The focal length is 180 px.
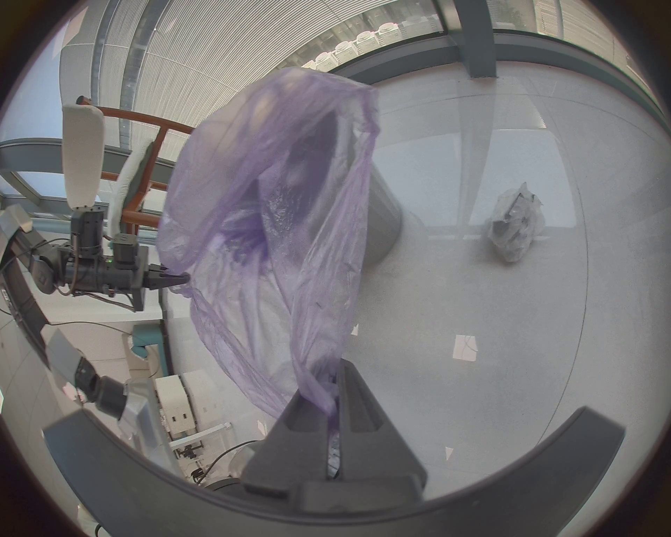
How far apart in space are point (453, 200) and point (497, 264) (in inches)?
4.99

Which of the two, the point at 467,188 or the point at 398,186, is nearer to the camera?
the point at 467,188

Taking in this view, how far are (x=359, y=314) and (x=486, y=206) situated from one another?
0.30 metres

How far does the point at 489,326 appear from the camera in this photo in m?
0.22

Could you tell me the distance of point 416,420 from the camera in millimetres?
264

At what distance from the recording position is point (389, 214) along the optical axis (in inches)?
10.70

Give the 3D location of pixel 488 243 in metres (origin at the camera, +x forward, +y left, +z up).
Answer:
(0.228, -0.243, 0.041)

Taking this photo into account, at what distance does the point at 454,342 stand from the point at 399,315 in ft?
0.34

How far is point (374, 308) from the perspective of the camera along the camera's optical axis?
33.8 cm

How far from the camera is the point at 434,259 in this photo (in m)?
0.28

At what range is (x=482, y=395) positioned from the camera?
0.20 m

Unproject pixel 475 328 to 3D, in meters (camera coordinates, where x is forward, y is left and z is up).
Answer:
(0.232, -0.224, -0.094)

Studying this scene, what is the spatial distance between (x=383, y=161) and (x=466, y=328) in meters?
0.35

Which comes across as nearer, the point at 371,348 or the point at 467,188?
the point at 467,188

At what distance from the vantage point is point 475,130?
0.736 ft

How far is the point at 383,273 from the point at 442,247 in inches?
4.55

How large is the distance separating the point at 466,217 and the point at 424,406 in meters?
0.34

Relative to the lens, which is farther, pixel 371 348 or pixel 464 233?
pixel 371 348

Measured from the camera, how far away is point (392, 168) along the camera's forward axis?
0.32 m

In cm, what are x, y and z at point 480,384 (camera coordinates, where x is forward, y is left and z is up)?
(20.9, -23.5, -18.5)

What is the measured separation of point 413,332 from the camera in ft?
0.96
